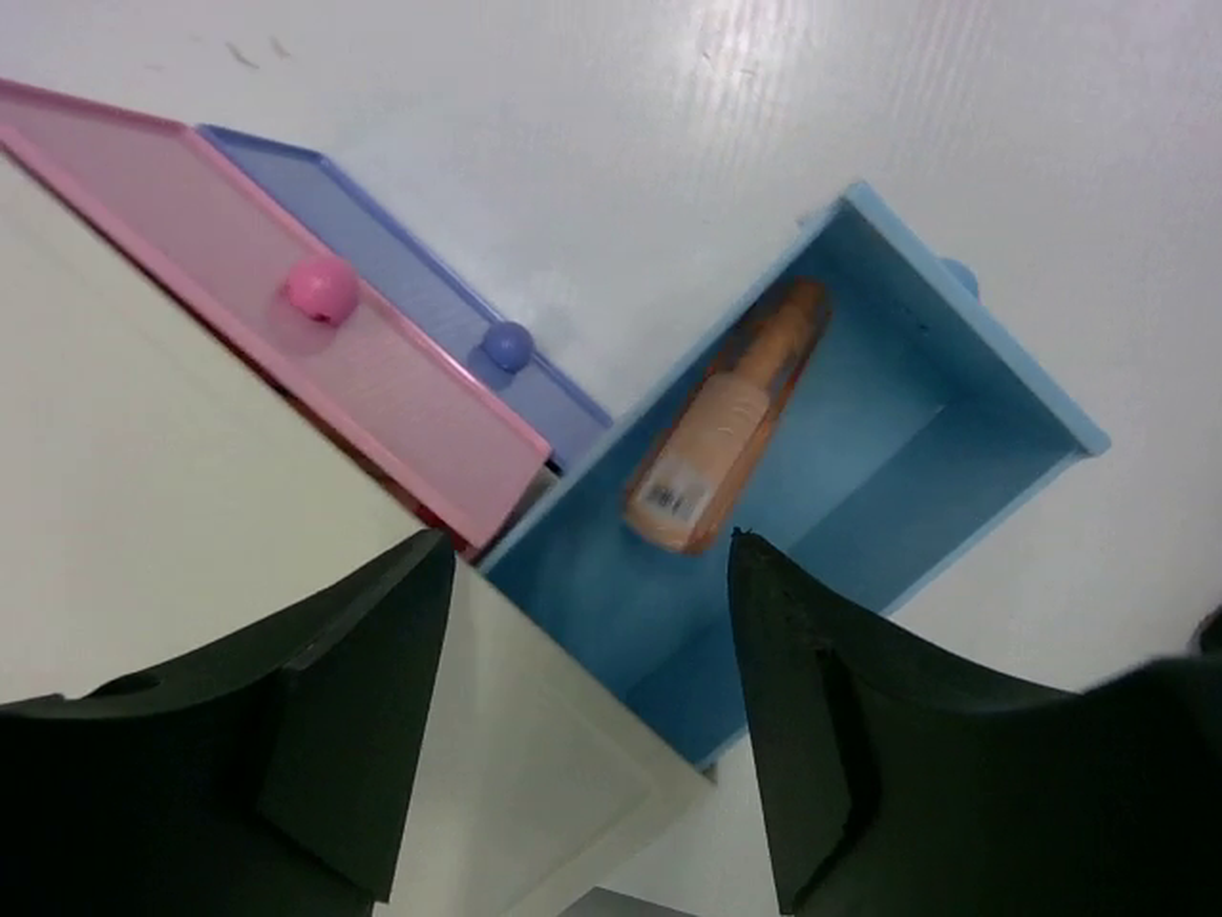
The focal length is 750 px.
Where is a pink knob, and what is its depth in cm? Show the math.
Location: (325, 285)
Edge pixels: (287, 289), (358, 289)
Span in the image = 358 − 287 = 71 px
Physical span ≈ 1.7 cm
Depth = focal length × physical span ÷ span in the image = 750 × 1.7 ÷ 71 = 18.0 cm
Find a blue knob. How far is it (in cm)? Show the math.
Location: (506, 344)
Edge pixels: (490, 326), (528, 364)
Span in the image = √((528 − 490)² + (364 − 326)²) = 54 px
Physical span ≈ 1.9 cm
Depth = focal length × physical span ÷ span in the image = 750 × 1.9 ÷ 54 = 26.4 cm
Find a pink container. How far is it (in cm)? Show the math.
Location: (188, 218)
Edge pixels: (41, 90), (517, 500)
Span in the image = √((517 − 41)² + (500 − 90)²) = 628 px
Physical span ≈ 14.8 cm
Depth = focal length × physical span ÷ span in the image = 750 × 14.8 ÷ 628 = 17.7 cm
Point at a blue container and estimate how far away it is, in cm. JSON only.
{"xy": [923, 428], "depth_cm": 20.8}
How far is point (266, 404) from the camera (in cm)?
16.2
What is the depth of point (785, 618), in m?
0.11
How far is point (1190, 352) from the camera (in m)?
0.28
